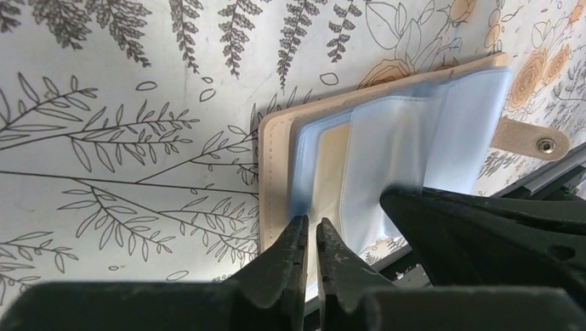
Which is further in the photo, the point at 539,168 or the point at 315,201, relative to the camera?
the point at 539,168

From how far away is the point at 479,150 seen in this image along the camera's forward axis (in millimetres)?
210

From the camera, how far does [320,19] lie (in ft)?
0.383

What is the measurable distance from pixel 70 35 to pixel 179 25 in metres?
0.024

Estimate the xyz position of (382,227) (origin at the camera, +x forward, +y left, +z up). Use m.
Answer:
(0.207, -0.052, -0.035)

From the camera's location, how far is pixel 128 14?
0.086 metres

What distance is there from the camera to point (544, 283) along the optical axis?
137 mm

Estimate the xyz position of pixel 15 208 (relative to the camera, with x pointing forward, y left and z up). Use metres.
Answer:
(0.092, 0.067, -0.010)

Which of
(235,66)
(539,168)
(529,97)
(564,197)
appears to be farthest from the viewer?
(564,197)

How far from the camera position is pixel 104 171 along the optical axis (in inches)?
3.93

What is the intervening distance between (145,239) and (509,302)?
0.360 ft

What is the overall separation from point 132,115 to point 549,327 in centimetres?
9.7

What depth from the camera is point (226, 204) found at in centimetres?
13.1

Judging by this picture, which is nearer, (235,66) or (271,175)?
(235,66)

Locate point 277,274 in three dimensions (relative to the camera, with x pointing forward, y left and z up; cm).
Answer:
(8.5, 0.3, -2.5)

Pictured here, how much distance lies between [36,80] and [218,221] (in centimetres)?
7.0

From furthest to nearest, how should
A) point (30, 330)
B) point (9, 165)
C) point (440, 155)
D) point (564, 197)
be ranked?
point (564, 197), point (440, 155), point (9, 165), point (30, 330)

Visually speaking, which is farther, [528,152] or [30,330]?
[528,152]

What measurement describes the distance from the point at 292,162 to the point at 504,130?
6.51 inches

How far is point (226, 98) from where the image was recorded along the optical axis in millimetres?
111

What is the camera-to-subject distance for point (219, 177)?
0.405 ft

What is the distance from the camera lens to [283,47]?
11.4 centimetres
